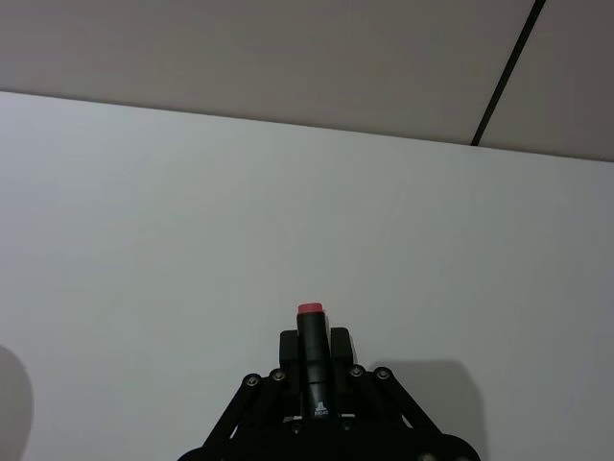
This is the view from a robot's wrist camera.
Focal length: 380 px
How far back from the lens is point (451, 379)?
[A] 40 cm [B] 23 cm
B
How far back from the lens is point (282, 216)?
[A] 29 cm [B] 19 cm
A
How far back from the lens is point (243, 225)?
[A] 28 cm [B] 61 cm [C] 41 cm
A
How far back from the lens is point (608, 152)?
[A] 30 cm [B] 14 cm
A
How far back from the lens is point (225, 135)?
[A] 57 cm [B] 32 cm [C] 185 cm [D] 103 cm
B
